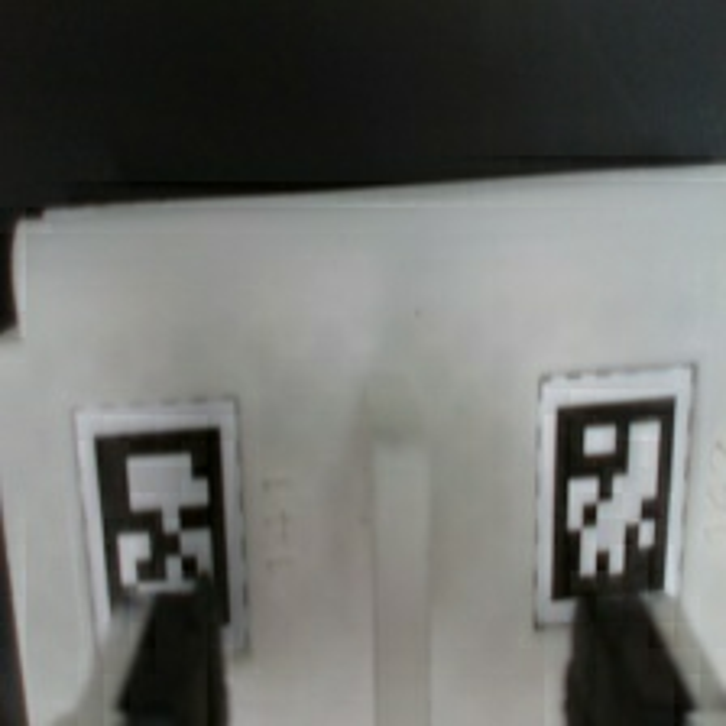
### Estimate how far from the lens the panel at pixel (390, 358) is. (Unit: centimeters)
8.5cm

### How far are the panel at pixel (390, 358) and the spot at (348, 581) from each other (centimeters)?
2.4cm

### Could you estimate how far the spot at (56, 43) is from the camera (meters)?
0.083m

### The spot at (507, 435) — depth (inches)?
3.4in

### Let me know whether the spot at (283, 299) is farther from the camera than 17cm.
No

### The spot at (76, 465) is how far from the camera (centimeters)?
8.5cm

